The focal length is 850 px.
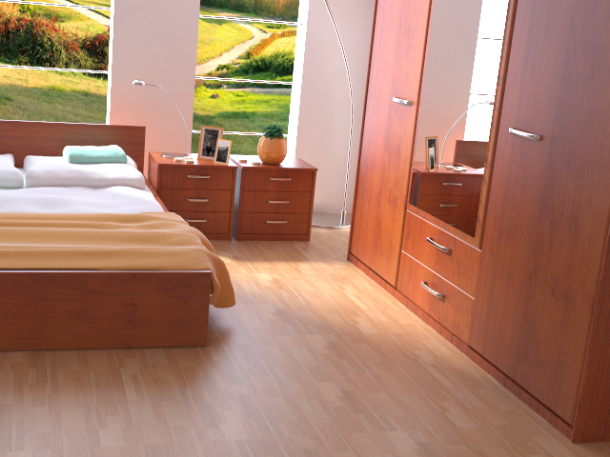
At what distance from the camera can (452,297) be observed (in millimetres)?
3499

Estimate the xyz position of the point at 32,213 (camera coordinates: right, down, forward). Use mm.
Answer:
(-1151, -62, 3510)

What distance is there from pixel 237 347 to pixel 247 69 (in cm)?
432

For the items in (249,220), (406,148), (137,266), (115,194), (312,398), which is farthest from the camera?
(249,220)

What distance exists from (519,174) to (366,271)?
56.3 inches

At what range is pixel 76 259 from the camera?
120 inches

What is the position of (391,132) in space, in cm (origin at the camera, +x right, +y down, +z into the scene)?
(41, -46, 406)

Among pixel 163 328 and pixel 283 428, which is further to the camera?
pixel 163 328

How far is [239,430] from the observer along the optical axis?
8.44 feet

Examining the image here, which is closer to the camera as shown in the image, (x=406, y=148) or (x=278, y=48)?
(x=406, y=148)

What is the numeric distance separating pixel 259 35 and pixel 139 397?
4.86 meters

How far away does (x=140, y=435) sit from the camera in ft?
8.13

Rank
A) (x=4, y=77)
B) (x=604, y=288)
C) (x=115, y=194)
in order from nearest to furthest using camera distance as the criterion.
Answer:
1. (x=604, y=288)
2. (x=115, y=194)
3. (x=4, y=77)

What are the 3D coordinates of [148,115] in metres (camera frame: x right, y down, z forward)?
(-0.96, -0.69, 5.10)

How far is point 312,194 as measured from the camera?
481 centimetres

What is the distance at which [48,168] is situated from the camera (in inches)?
167

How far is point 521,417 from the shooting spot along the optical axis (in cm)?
288

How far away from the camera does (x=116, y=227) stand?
3.45 m

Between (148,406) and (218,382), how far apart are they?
31cm

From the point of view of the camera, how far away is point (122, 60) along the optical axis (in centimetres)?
497

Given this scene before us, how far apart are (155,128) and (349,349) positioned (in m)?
2.39

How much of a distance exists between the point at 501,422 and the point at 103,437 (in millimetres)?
1289

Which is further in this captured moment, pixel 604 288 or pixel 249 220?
pixel 249 220
